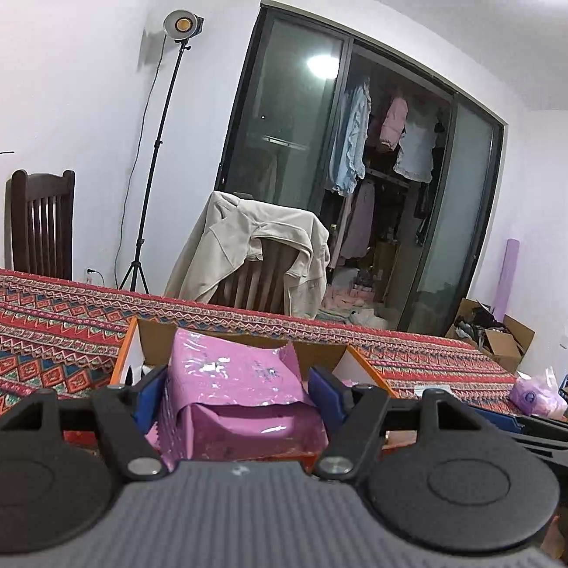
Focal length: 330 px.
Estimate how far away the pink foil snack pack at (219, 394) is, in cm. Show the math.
Physical size ≈ 5.9 cm
Endpoints: (162, 399), (303, 387)
Apparent size = √((303 - 162)² + (399 - 387)²) = 142 px
Depth = focal length × physical size / apparent size = 330 × 5.9 / 142 = 13.7 cm
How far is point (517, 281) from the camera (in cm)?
221.1
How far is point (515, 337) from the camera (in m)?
2.070
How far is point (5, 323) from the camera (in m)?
0.428
